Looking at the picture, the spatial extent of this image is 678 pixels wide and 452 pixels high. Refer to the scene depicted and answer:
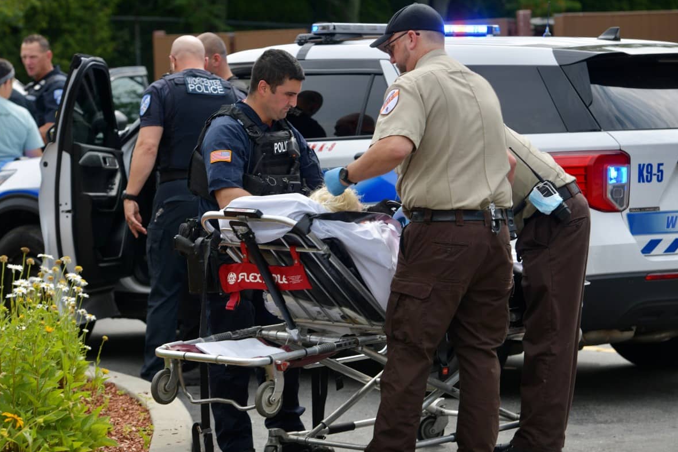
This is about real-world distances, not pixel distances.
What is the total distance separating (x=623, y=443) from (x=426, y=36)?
8.95ft

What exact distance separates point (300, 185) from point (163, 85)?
2810 mm

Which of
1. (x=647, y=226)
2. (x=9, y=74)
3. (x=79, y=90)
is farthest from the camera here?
(x=9, y=74)

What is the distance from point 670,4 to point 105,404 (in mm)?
56751

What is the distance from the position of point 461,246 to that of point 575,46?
3.78 m

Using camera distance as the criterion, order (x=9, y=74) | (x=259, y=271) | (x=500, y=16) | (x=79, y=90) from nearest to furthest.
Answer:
1. (x=259, y=271)
2. (x=79, y=90)
3. (x=9, y=74)
4. (x=500, y=16)

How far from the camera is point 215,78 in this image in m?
12.7

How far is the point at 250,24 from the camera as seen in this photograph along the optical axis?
64048mm

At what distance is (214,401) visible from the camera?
28.0 ft

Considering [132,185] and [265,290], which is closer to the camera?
[265,290]

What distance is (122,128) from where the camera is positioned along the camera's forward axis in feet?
76.0

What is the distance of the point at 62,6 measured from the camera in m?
55.8

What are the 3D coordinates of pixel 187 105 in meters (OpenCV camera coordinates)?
(-0.86, -0.69, 12.46)

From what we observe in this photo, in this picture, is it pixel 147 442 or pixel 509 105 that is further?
pixel 509 105

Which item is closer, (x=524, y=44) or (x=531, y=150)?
(x=531, y=150)

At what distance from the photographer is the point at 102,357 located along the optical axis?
49.4 feet

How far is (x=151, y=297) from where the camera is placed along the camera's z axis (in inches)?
491

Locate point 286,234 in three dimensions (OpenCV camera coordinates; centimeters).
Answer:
(-19, 3, 816)

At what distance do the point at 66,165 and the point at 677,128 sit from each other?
3.92 metres

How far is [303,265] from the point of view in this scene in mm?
8281

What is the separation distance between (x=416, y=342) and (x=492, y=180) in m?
0.70

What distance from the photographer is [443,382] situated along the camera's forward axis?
9213mm

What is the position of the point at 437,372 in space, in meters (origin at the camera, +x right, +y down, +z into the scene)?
(0.42, 0.63, 9.42)
